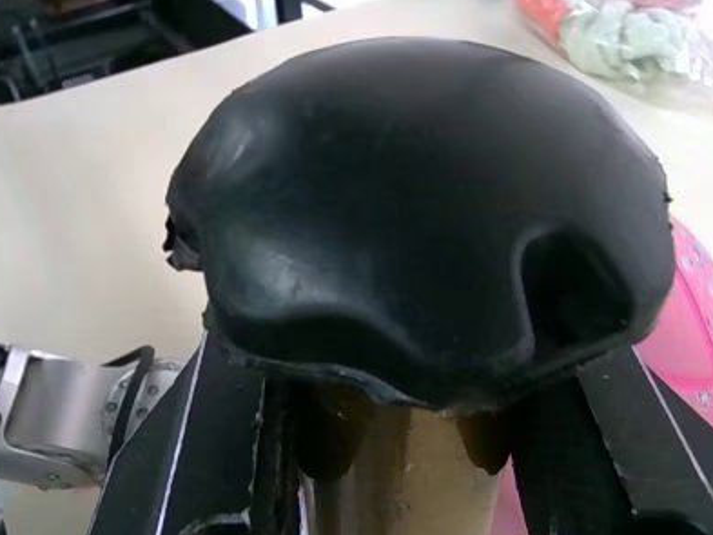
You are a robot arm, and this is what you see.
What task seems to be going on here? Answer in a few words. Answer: Gripping a black, rounded object
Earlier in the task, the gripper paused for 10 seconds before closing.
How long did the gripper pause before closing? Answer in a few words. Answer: 10 seconds
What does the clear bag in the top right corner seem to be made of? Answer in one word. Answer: Plastic
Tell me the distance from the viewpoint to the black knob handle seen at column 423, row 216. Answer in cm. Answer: Depth: 6 cm.
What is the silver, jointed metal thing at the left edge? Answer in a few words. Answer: Part of a robot arm
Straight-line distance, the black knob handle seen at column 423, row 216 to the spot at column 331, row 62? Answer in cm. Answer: Best guess: 2 cm.
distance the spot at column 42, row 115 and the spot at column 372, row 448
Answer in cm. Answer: Looks like 75 cm.
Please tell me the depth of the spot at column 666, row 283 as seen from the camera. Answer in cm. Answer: Somewhere near 6 cm.
